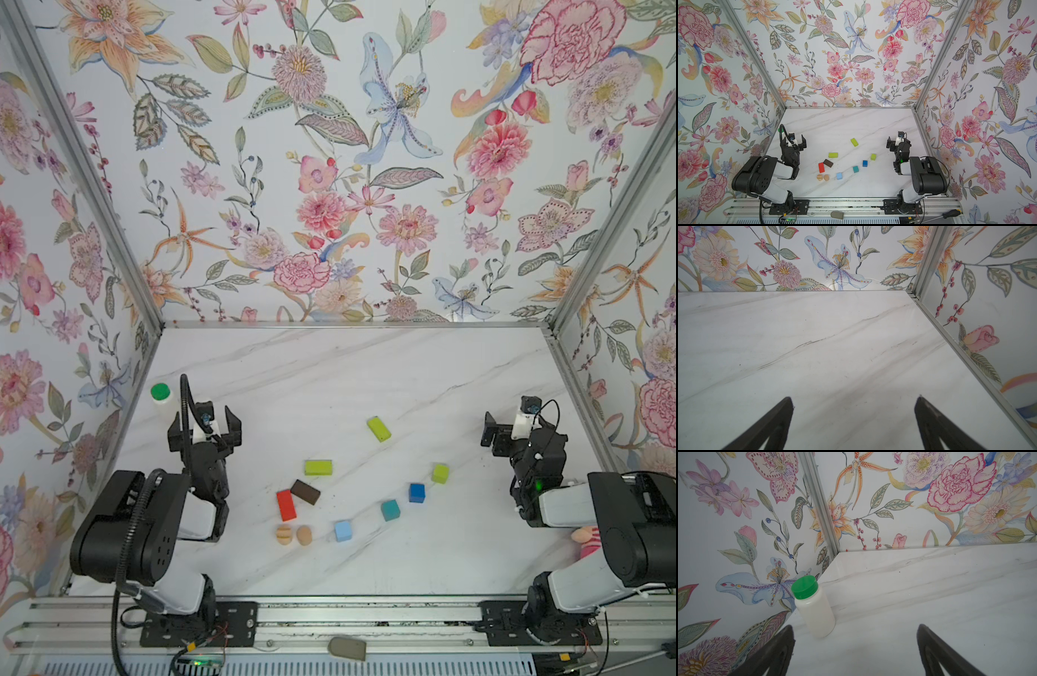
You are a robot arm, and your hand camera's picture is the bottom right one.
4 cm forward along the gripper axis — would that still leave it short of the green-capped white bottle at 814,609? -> Yes.
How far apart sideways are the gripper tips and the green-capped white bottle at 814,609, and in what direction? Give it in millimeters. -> 65 mm to the left.
